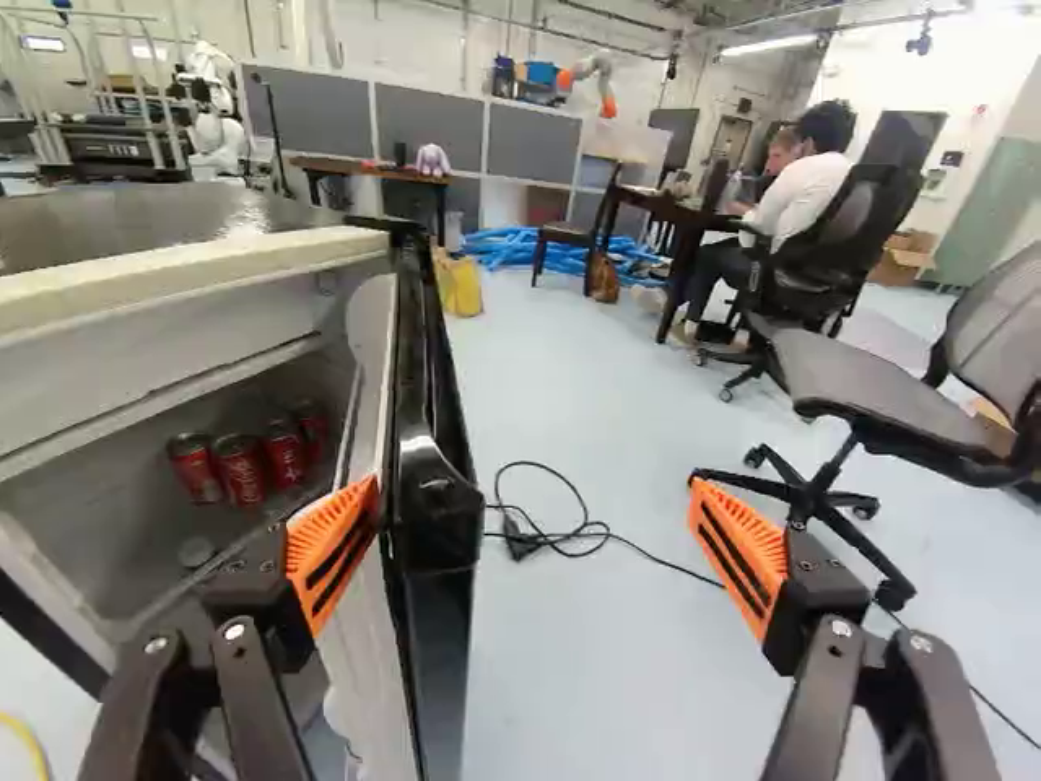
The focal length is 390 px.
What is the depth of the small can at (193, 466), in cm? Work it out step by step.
Actual size ≈ 10.8 cm
Endpoints: (184, 433), (204, 503)
Size in pixels = sqrt((204 - 184)^2 + (503 - 433)^2) = 73 px
Distance from the camera = focal length * actual size / size in pixels = 390 * 10.8 / 73 = 57.7 cm
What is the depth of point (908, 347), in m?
3.06
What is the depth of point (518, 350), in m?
2.10
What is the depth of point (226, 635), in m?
0.10
